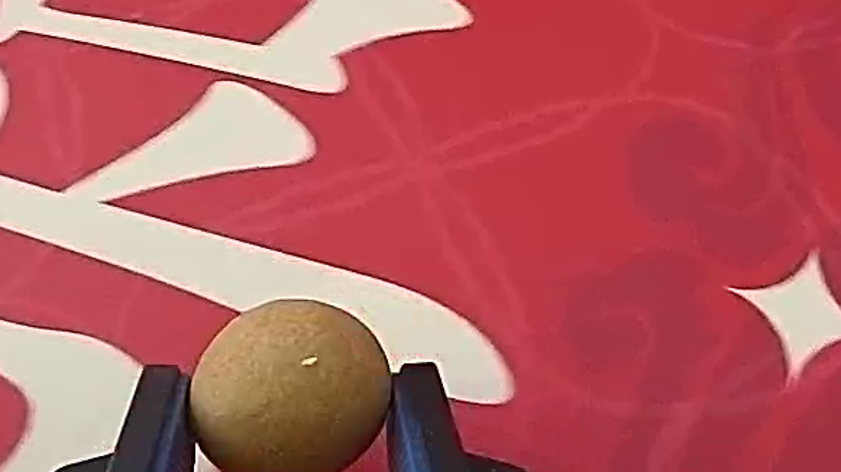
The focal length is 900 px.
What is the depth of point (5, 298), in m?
0.16
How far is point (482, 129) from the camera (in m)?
0.18
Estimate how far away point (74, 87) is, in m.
0.20
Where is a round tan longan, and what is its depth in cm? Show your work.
Location: (291, 393)
Edges: (189, 389), (390, 401)
Size in pixels = sqrt((390 - 189)**2 + (401 - 389)**2) = 201 px
True size ~ 2.6 cm
Depth = focal length * true size / size in pixels = 900 * 2.6 / 201 = 11.6 cm
